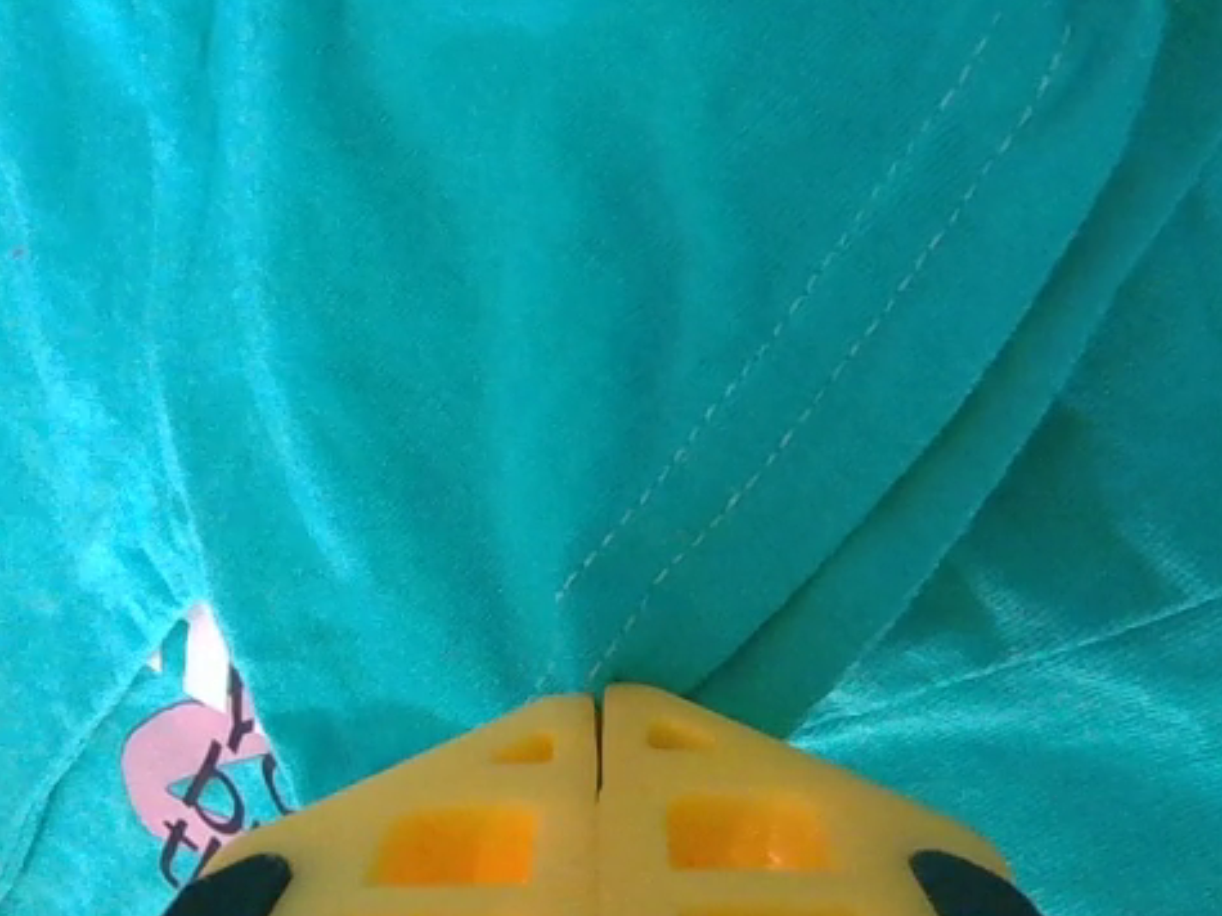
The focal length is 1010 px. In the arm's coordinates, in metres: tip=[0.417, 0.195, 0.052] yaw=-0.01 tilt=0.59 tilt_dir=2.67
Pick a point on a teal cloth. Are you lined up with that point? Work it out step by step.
Teal cloth: pixel (757, 232)
Going straight down, the gripper lands at: (677, 668)
Offset right in the image ≈ 0.005 m
Offset up in the image ≈ 0.046 m
Image right, in the arm's axes = (cos(yaw), sin(yaw)) = (cos(-0.01), sin(-0.01)) = (1.000, -0.010)
Image up, in the arm's axes = (-sin(yaw), cos(yaw)) = (0.010, 1.000)
Move = offset right · image right + offset up · image up = 0.005 · (1.000, -0.010) + 0.046 · (0.010, 1.000) = (0.005, 0.046) m
Goal = tip + move = (0.417, 0.195) + (0.005, 0.046) = (0.422, 0.241) m
Distance to move = √(0.005² + 0.046²) = 0.046 m
Lined up (within 0.02 m)? 0.046 ≥ 0.02, so no
